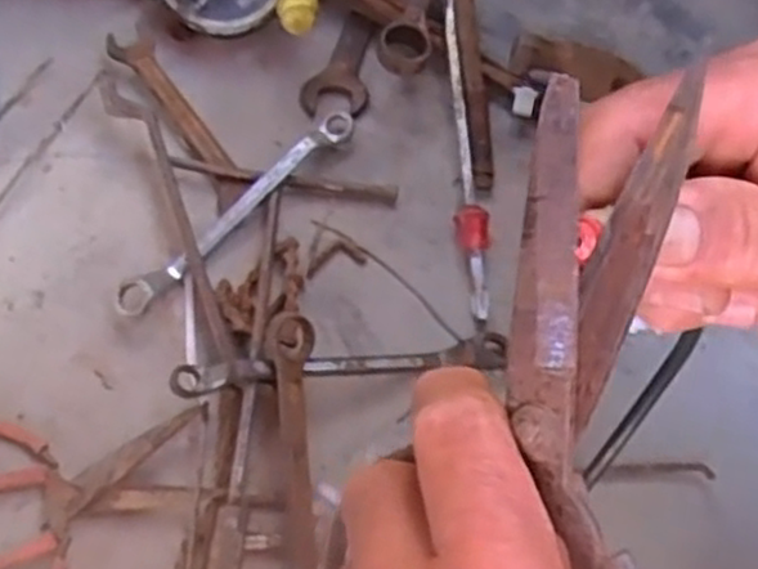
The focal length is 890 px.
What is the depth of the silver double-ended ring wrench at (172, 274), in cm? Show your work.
Opposite edges: (118, 309), (351, 114)
Physical size across the line of sight ≈ 22.5 cm
Size in pixels = sqrt((351 - 118)^2 + (309 - 114)^2) = 304 px
Depth = focal length * physical size / size in pixels = 890 * 22.5 / 304 = 65.9 cm
